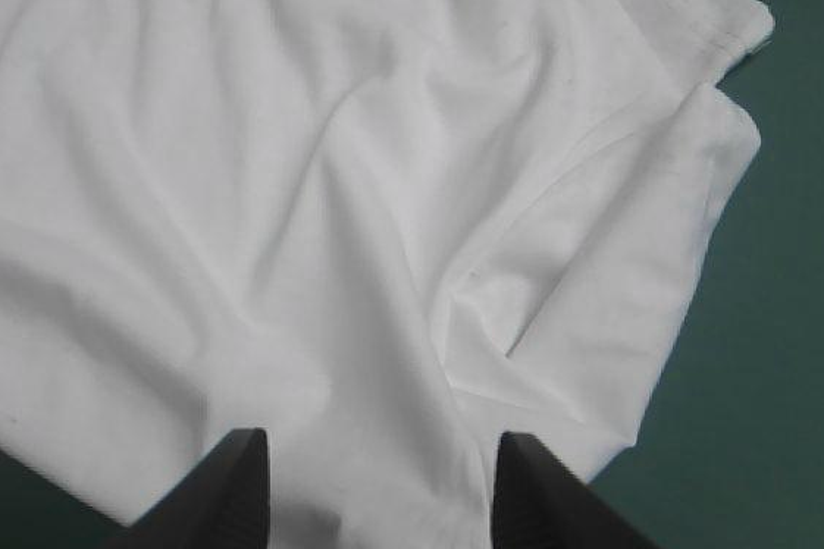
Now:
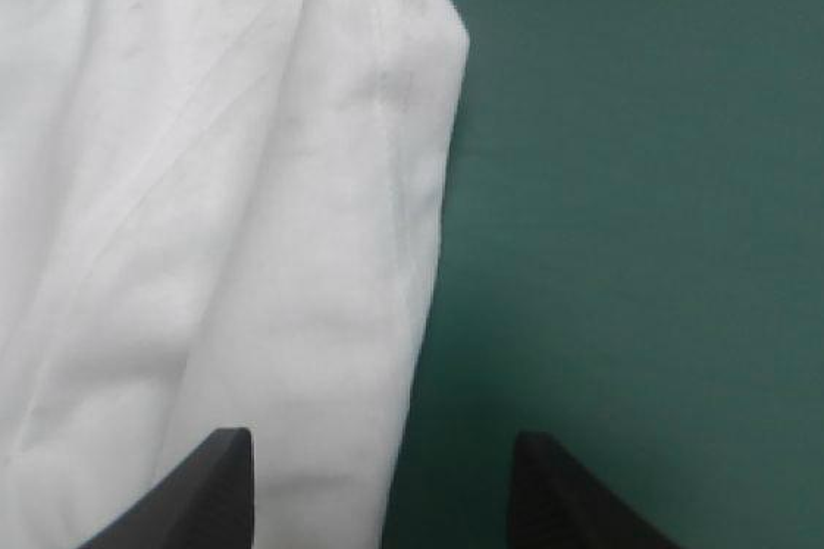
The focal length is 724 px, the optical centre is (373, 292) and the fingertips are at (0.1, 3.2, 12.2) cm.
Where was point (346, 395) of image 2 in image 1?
[657, 307]
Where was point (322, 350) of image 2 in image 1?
[649, 279]
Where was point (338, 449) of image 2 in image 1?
[645, 337]
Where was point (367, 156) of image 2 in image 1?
[694, 186]
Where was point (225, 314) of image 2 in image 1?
[604, 243]
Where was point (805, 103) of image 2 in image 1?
out of view
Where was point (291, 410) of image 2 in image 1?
[625, 307]
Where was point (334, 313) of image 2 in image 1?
[660, 262]
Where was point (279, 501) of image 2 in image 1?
[601, 357]
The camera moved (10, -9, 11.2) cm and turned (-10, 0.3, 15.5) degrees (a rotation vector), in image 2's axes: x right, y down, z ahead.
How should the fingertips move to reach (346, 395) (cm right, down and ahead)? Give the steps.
Match in image 1: (657, 307)
Lens distortion: small
Corrected for the turn = (657, 307) rotated by (10, -0.3, -15.5) degrees = (635, 103)
Disparity in y = 103 - 395 = -292 px
Pixels from centre = 103 - 292 = -189 px
Depth = (focal length × move down - pixels from centre × move ahead) / disparity = (724 × (-9) - (-189) × 11.2) / (-292) = (-6516 - (-2116.8)) / (-292) = -4399.2 / (-292) = 15.1 cm
Right of the camera = (x - centre x) × depth / focal length = (346 - 373) × 15.1 / 724 = -0.6 cm
Down from the camera = (y - centre y) × depth / focal length = (395 - 292) × 15.1 / 724 = 2.1 cm
From the fingertips = (right, down, depth) - fingertips = (-0.6, 2.1, 15.1) - (0.1, 3.2, 12.2) = (-0.7, -1.1, 2.9) cm
If I closed now, would that point be between the fingertips? no
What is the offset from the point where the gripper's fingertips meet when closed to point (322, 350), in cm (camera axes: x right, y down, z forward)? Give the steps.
Match in image 1: (649, 279)
Lens distortion: small
Corrected for the turn = (649, 279) rotated by (10, -0.3, -15.5) degrees = (621, 77)
Disparity in x = 621 - 322 = 299 px
Pixels from centre = 621 - 373 = 248 px
Depth = (focal length × move right - pixels from centre × move ahead) / disparity = (724 × 10 - 248 × 11.2) / 299 = (7240 - 2777.6) / 299 = 4462.4 / 299 = 14.9 cm
Right of the camera = (x - centre x) × depth / focal length = (322 - 373) × 14.9 / 724 = -1.0 cm
Down from the camera = (y - centre y) × depth / focal length = (350 - 292) × 14.9 / 724 = 1.2 cm
From the fingertips = (right, down, depth) - fingertips = (-1.0, 1.2, 14.9) - (0.1, 3.2, 12.2) = (-1.1, -2.0, 2.7) cm
If I closed now, would that point be between the fingertips? no
